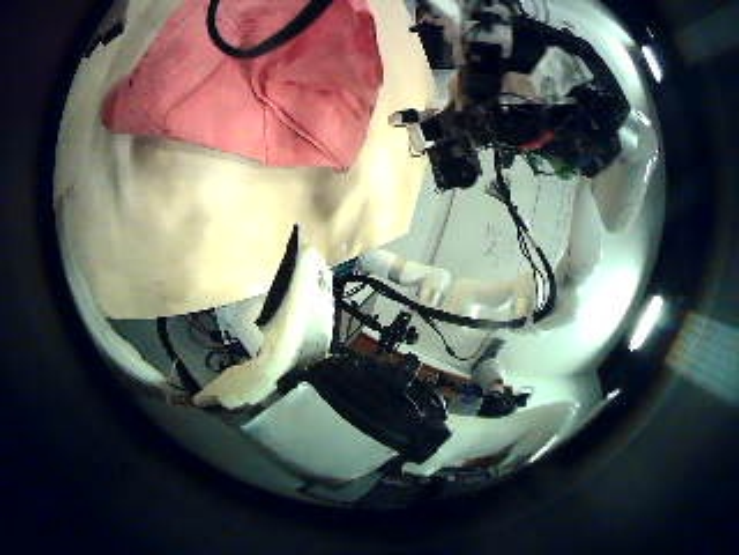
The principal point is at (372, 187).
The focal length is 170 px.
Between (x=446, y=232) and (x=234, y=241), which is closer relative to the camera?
(x=234, y=241)

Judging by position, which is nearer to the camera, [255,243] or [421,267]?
[255,243]

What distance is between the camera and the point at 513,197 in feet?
3.305

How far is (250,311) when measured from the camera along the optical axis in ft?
0.679

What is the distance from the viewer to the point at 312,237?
1.051 feet

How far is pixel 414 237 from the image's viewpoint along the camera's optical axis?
4.423 ft

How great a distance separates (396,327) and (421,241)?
1043mm

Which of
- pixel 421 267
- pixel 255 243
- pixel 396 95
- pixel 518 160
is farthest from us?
pixel 518 160

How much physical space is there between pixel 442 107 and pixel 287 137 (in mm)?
721

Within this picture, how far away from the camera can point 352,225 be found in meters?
0.432

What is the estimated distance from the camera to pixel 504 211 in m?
1.045

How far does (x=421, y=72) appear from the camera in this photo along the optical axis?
0.572 meters

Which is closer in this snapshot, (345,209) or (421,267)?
(345,209)

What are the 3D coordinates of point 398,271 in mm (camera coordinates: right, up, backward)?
(86, -280, -543)

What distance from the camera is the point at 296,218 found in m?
0.275

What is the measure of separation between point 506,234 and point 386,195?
106.2 cm

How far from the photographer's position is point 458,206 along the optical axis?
120.8cm

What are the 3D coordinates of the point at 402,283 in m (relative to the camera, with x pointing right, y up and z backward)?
(0.101, -0.314, -0.525)

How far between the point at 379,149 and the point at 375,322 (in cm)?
44.7

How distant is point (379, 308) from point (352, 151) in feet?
5.279

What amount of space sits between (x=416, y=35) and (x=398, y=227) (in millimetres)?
762

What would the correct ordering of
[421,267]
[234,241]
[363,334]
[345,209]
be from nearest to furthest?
[234,241], [345,209], [421,267], [363,334]

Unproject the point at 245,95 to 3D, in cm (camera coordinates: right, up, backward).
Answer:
(-12.5, 9.1, -13.6)
